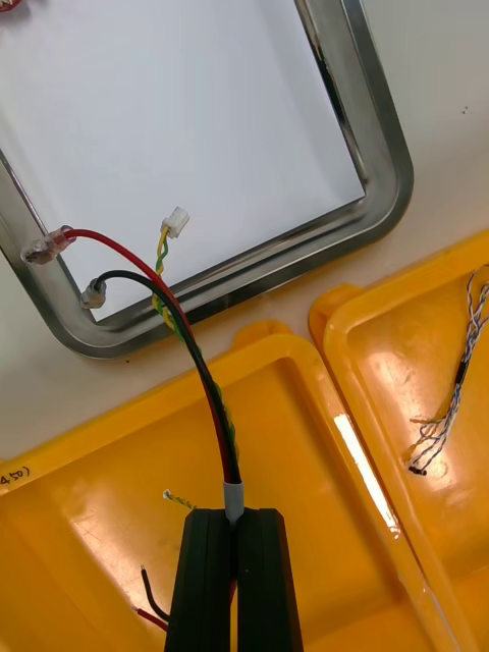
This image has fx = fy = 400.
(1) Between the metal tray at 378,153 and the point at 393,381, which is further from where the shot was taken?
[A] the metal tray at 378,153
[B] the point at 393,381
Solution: B
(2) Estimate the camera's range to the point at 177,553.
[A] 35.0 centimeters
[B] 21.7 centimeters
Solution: A
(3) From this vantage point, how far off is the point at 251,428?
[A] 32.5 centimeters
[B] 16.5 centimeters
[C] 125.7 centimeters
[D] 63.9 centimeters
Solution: A
